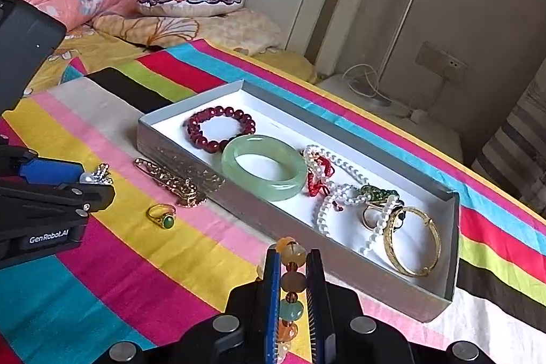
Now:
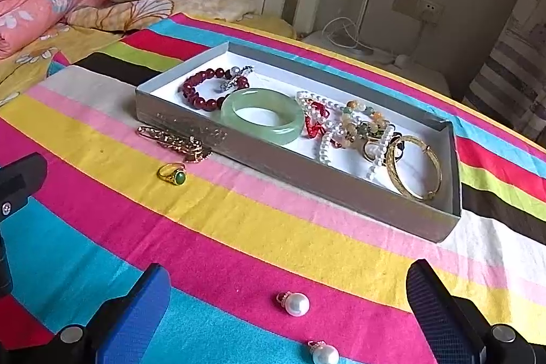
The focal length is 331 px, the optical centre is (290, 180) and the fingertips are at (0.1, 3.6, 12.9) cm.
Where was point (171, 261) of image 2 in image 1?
[146, 309]
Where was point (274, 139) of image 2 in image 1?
[270, 197]
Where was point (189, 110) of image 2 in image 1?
[188, 151]
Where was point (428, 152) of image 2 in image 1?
[430, 225]
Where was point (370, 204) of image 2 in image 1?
[361, 278]
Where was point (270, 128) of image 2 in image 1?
[269, 183]
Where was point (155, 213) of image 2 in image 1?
[137, 255]
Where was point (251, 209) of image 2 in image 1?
[236, 267]
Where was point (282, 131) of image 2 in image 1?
[281, 187]
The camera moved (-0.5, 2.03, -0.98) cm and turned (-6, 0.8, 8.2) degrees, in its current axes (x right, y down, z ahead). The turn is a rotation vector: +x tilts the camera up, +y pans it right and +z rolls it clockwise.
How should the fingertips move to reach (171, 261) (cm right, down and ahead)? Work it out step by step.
In image 1: (146, 309)
Lens distortion: too large to triangulate
Estimated depth ≈ 18.9 cm
Right of the camera ≈ -7.2 cm
Down from the camera ≈ 5.0 cm
Offset = (right, down, depth) − fingertips = (-7.2, 5.0, 18.9) − (0.1, 3.6, 12.9) = (-7.3, 1.4, 6.0) cm
Between the fingers? no
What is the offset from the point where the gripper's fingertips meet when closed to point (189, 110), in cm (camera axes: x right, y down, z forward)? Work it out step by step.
In image 1: (188, 151)
Lens distortion: too large to triangulate
Estimated depth ≈ 25.2 cm
Right of the camera ≈ -8.1 cm
Down from the camera ≈ -5.6 cm
Offset = (right, down, depth) − fingertips = (-8.1, -5.6, 25.2) − (0.1, 3.6, 12.9) = (-8.2, -9.2, 12.3) cm
Between the fingers? no
